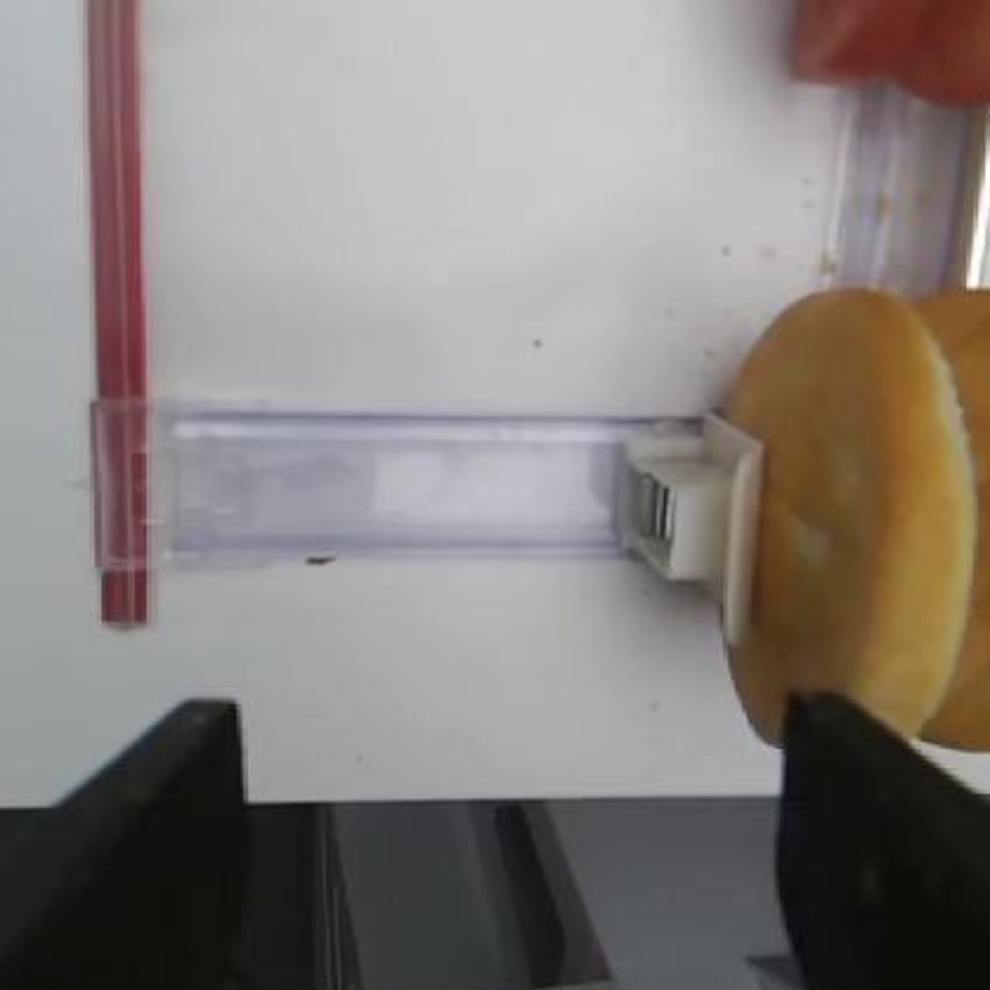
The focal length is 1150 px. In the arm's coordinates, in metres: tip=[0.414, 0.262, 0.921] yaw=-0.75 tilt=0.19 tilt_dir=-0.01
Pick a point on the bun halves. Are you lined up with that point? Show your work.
Bun halves: at (955, 546)
Where the gripper would land: (410, 472)
Error right in the image ≈ 0.079 m
Error up in the image ≈ 0.006 m (as if seen from straight overhead; perspective puts the point's pixel below the landing spot)
Image right, in the arm's axes = (cos(yaw), sin(yaw)) = (cos(-0.75), sin(-0.75)) = (0.732, -0.682)
Image up, in the arm's axes = (-sin(yaw), cos(yaw)) = (0.682, 0.732)
Move = error right × image right + error up × image up = 0.079 × (0.732, -0.682) + 0.006 × (0.682, 0.732) = (0.062, -0.049) m
Target = tip + move = (0.414, 0.262) + (0.062, -0.049) = (0.476, 0.213) m
Length of the move = √(0.062² + (-0.049)²) = 0.079 m
Lined up (within 0.02 m)? 0.079 ≥ 0.02, so no
